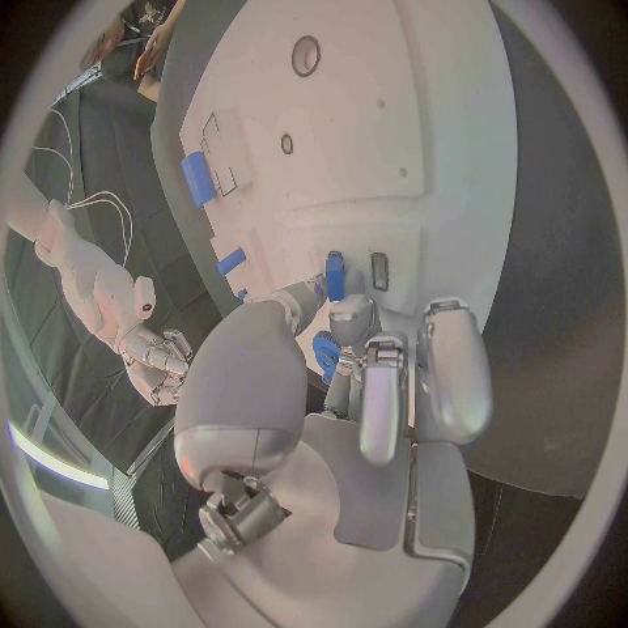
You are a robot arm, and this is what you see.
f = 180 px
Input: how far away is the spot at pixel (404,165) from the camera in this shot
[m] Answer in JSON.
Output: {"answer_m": 0.074}
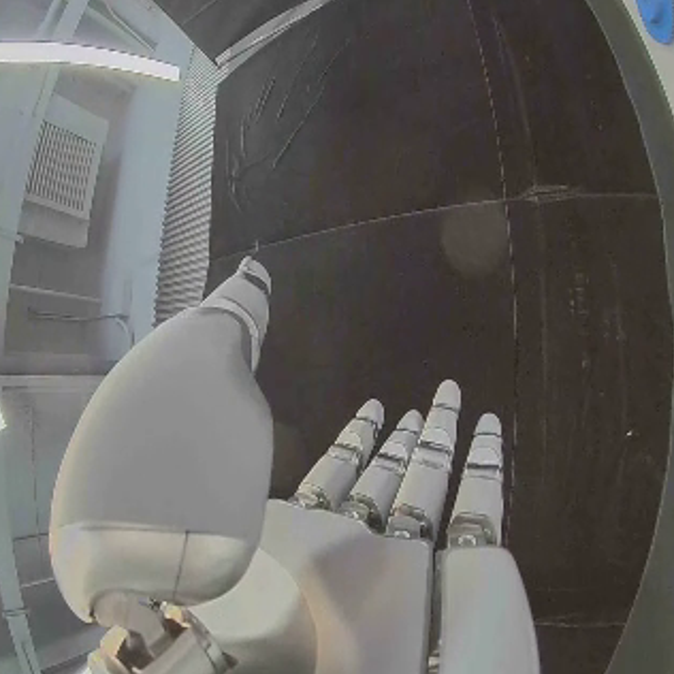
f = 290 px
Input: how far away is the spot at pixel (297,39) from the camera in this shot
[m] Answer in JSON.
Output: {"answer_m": 0.936}
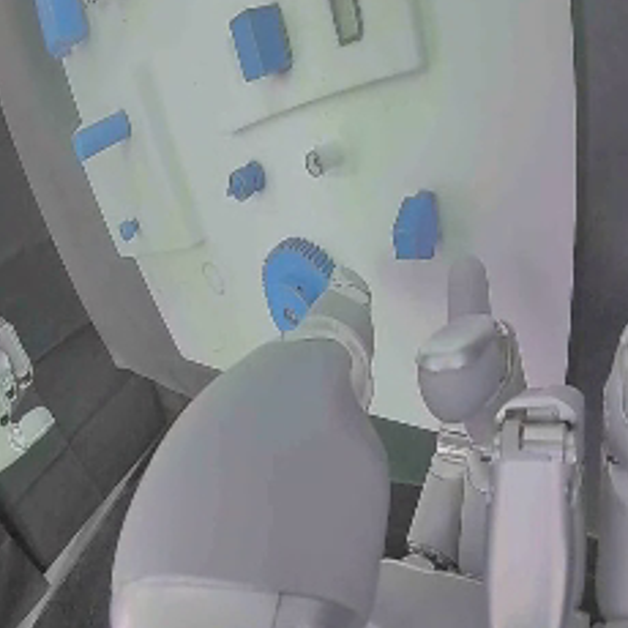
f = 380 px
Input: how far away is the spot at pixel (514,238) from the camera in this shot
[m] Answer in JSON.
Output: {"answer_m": 0.130}
